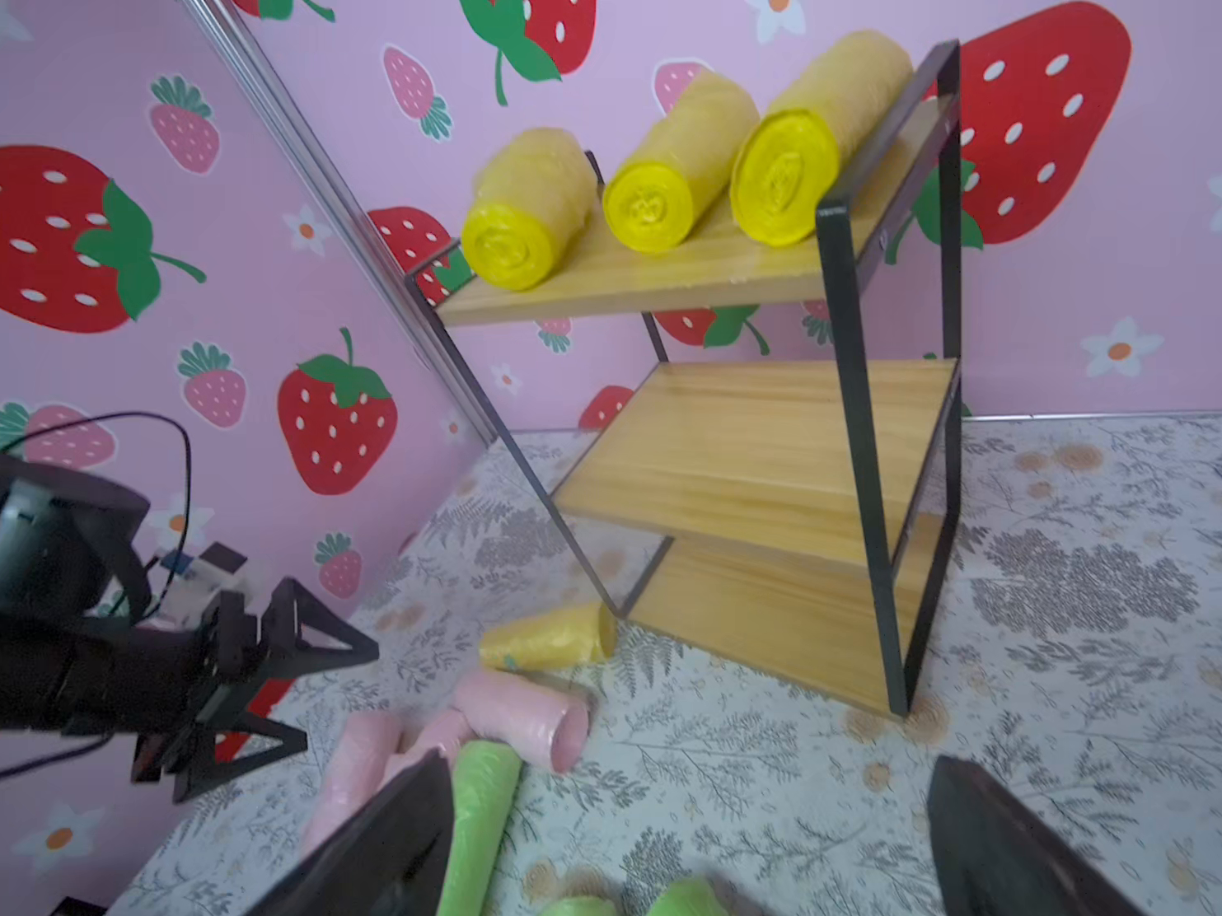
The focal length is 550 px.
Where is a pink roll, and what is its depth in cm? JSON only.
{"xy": [516, 712], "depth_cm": 49.8}
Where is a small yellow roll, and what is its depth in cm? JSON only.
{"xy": [823, 114], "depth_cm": 21.2}
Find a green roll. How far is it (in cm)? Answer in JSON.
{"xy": [489, 764], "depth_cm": 47.4}
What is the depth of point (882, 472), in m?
0.378
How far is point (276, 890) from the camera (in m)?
0.067
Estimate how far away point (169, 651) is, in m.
0.326
